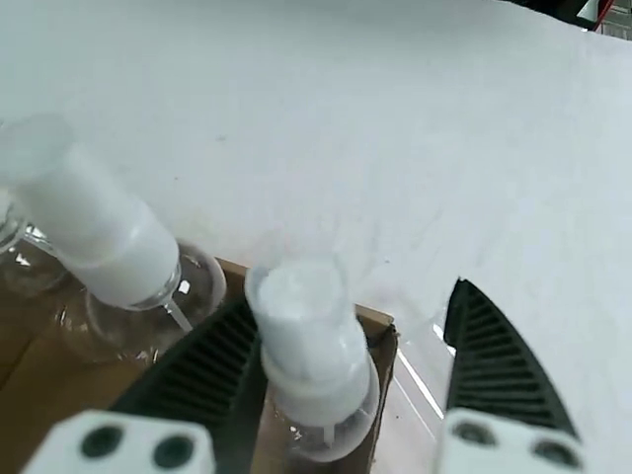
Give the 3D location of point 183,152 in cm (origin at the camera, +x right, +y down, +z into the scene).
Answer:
(-8.5, -5.1, 26.9)

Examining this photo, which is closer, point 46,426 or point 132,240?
point 132,240

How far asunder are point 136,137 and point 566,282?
26.4 cm

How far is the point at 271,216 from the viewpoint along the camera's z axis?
0.25 meters

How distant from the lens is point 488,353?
0.318 feet

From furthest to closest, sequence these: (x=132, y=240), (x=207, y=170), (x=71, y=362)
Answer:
(x=207, y=170) → (x=71, y=362) → (x=132, y=240)

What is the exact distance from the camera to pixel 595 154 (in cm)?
29.6

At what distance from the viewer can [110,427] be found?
0.243 feet

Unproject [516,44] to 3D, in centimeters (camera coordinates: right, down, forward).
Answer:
(14.7, -14.7, 34.2)

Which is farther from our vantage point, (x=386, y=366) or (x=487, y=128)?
(x=487, y=128)

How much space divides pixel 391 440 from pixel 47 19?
13.88 inches

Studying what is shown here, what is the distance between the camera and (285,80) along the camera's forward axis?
30.5 centimetres

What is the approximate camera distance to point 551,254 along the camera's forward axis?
10.09 inches

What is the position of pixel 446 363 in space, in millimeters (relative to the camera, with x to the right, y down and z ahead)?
(60, 63, 220)

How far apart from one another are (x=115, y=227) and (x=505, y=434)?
8.6cm

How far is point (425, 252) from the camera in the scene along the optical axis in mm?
250

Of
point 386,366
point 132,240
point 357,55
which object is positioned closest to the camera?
point 132,240

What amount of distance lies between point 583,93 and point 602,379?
8.18 inches

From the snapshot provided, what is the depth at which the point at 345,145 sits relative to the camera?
0.925 feet

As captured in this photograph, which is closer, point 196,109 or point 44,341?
point 44,341

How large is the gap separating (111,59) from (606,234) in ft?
1.10

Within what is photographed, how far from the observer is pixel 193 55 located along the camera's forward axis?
1.012 feet
